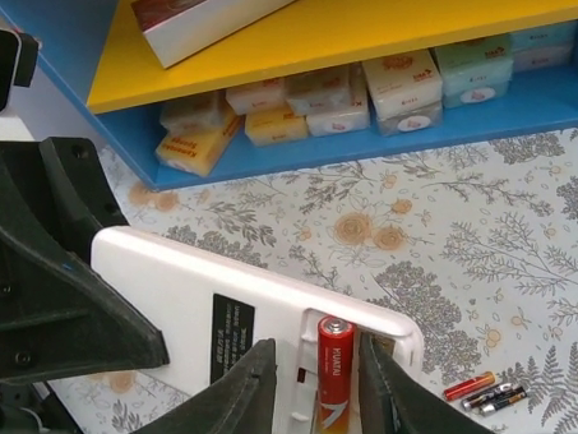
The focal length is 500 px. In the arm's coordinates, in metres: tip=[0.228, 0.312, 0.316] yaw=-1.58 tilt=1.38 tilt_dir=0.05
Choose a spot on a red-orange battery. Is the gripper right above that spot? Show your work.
Red-orange battery: at (337, 332)
Where the gripper would land: (317, 350)
Offset right in the picture ~ 0.008 m
Offset up in the picture ~ 0.001 m
Picture right, in the arm's axes = (cos(yaw), sin(yaw)) = (cos(-1.58), sin(-1.58)) = (-0.009, -1.000)
Picture up, in the arm's axes = (-sin(yaw), cos(yaw)) = (1.000, -0.009)
Move = offset right * picture right + offset up * picture up = 0.008 * (-0.009, -1.000) + 0.001 * (1.000, -0.009) = (0.001, -0.008) m
Target = tip + move = (0.228, 0.312) + (0.001, -0.008) = (0.229, 0.304) m
Length of the move = sqrt(0.001**2 + (-0.008)**2) = 0.008 m
Lined up (within 0.02 m)? 0.008 < 0.02, so yes
